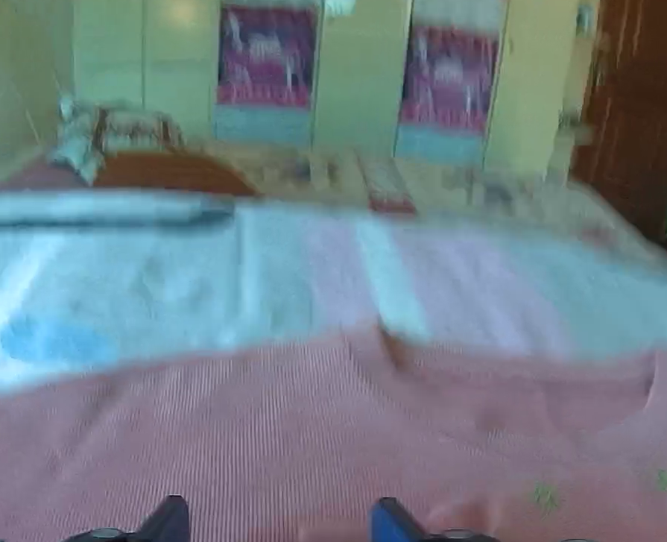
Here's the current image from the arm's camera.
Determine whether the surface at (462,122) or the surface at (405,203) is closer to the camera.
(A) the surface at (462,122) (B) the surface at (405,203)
B
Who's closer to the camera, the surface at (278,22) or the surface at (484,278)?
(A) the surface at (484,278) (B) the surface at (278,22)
A
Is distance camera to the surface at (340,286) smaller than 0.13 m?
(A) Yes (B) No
B
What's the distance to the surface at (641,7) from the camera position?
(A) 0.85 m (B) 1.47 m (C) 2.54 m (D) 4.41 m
C
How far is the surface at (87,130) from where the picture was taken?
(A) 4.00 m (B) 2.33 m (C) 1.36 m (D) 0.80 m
C
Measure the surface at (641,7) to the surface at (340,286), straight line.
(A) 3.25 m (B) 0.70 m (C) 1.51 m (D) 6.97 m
A
